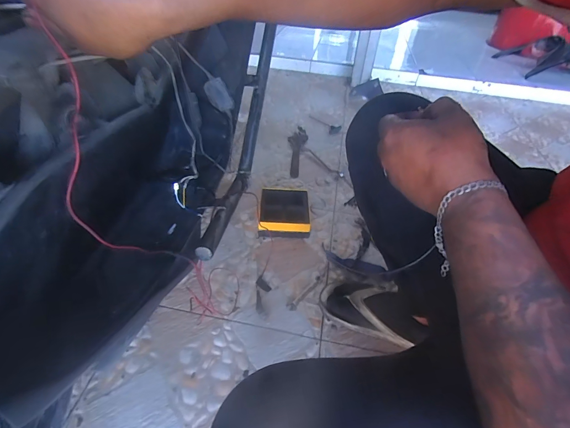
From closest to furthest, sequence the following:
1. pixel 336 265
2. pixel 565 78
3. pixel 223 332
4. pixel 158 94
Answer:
pixel 158 94
pixel 223 332
pixel 336 265
pixel 565 78

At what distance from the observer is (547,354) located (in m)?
0.159

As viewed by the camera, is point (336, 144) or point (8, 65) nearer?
point (8, 65)

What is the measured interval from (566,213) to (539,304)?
104 mm

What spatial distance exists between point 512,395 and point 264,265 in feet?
2.029

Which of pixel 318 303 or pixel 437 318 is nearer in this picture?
pixel 437 318

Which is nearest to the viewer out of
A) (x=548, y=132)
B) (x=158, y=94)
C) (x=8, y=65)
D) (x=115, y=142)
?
(x=8, y=65)

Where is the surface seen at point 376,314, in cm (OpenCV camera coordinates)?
(18.2, 19.9, 61.8)

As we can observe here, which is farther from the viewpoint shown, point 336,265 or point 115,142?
point 336,265

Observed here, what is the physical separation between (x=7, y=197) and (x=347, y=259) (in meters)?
0.667

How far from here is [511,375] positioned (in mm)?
162

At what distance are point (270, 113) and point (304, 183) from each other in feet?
1.636

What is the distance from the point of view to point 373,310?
24.50 inches

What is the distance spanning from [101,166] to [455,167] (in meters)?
0.369

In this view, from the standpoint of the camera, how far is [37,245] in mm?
250

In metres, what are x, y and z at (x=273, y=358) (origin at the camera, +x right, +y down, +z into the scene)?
(-0.023, 0.284, 0.614)

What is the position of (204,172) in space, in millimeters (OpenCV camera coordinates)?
(-143, -73, 556)

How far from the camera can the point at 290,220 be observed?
820mm

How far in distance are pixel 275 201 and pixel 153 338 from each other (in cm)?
44.4

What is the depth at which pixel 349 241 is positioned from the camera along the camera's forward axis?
33.09 inches

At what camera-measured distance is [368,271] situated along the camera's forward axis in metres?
0.754

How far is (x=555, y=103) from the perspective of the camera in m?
1.701

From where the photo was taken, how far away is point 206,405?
540 mm
